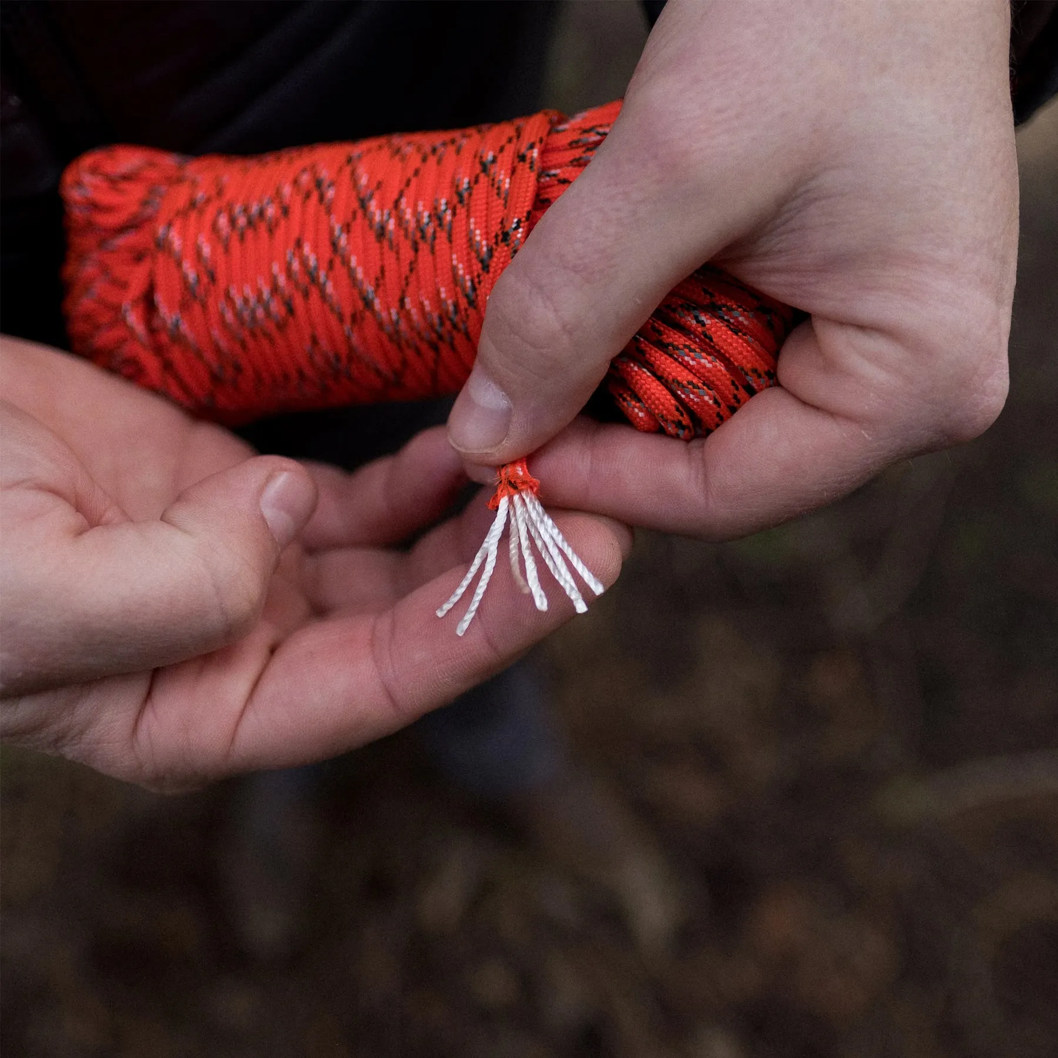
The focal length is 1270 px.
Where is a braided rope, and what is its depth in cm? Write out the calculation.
Pixel: (372, 288)
Opposite edges: (71, 240), (774, 357)
Span in pixels = √((774 − 71)² + (357 − 240)²) = 713 px
Actual span ≈ 13.5 cm
Distance from the camera = focal length × actual span ÷ span in pixels = 1270 × 13.5 ÷ 713 = 24.0 cm
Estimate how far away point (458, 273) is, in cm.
22.7
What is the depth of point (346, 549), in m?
0.274
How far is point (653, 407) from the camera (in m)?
0.220
